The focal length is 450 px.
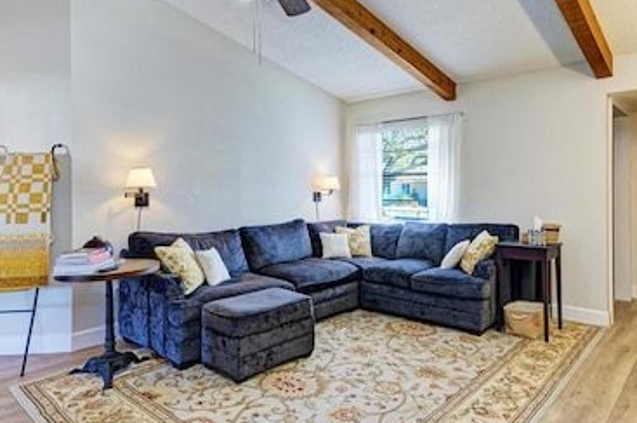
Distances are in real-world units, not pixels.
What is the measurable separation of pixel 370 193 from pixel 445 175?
1119 mm

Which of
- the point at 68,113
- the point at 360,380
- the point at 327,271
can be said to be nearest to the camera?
the point at 360,380

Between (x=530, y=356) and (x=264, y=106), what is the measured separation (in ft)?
11.8

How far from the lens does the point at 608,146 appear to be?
152 inches

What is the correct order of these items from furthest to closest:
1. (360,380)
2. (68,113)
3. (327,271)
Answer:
(327,271), (68,113), (360,380)

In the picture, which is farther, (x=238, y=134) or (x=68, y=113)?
(x=238, y=134)

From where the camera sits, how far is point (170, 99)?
14.0 feet

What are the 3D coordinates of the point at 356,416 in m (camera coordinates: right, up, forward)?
(0.23, -1.13, 2.56)

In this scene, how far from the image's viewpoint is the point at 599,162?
388 cm

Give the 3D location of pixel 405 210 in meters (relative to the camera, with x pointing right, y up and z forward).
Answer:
(1.12, 0.03, 5.57)

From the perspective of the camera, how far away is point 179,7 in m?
4.24

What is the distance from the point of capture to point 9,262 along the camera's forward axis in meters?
3.52

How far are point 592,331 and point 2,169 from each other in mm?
4926

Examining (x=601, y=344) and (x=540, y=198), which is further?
(x=540, y=198)

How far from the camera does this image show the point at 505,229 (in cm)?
428

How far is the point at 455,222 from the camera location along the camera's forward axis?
16.2 feet

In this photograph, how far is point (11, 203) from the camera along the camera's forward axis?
3530 millimetres

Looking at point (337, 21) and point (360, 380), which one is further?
point (337, 21)

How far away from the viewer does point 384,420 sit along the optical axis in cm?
251

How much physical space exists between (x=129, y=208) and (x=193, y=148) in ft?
2.69

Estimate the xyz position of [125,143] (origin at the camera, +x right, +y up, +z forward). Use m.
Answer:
(-1.64, 0.61, 4.04)

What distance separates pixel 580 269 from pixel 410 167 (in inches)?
88.6

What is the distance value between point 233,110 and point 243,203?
999 mm
